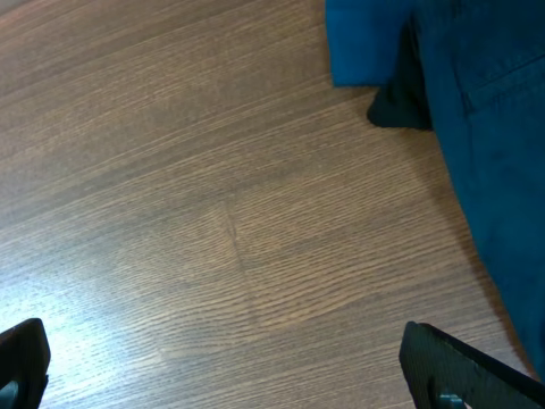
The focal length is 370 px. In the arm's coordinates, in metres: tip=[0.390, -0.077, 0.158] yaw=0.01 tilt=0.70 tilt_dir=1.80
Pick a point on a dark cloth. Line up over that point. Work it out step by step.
Dark cloth: at (510, 50)
Spot straight below the gripper: (277, 314)
Gap right in the picture ≈ 0.150 m
Gap up in the picture ≈ 0.157 m
Picture right, in the arm's axes = (cos(yaw), sin(yaw)) = (cos(0.01), sin(0.01)) = (1.000, 0.010)
Picture up, in the arm's axes = (-sin(yaw), cos(yaw)) = (-0.010, 1.000)
Move = gap right × picture right + gap up × picture up = 0.150 × (1.000, 0.010) + 0.157 × (-0.010, 1.000) = (0.148, 0.159) m
Goal = tip + move = (0.390, -0.077) + (0.148, 0.159) = (0.538, 0.082) m
Length of the move = √(0.148² + 0.159²) = 0.217 m
Lined up already (within 0.02 m)? 0.217 ≥ 0.02, so no
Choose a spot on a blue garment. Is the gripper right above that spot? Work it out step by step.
Blue garment: at (363, 22)
Spot straight below the gripper: (277, 314)
Gap right in the picture ≈ 0.073 m
Gap up in the picture ≈ 0.215 m
Picture right, in the arm's axes = (cos(yaw), sin(yaw)) = (cos(0.01), sin(0.01)) = (1.000, 0.010)
Picture up, in the arm's axes = (-sin(yaw), cos(yaw)) = (-0.010, 1.000)
Move = gap right × picture right + gap up × picture up = 0.073 × (1.000, 0.010) + 0.215 × (-0.010, 1.000) = (0.071, 0.216) m
Goal = tip + move = (0.390, -0.077) + (0.071, 0.216) = (0.461, 0.139) m
Length of the move = √(0.071² + 0.216²) = 0.227 m
Lined up (within 0.02 m)? 0.227 ≥ 0.02, so no
